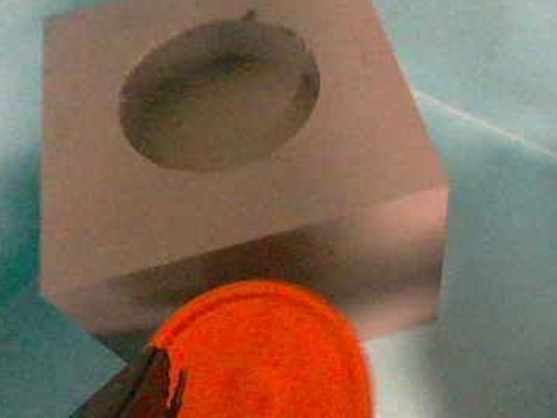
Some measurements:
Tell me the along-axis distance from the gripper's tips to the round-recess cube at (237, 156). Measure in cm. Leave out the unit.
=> 7
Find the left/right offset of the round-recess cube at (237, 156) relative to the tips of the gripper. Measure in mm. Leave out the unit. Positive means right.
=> -36
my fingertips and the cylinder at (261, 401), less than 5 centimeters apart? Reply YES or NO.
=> YES
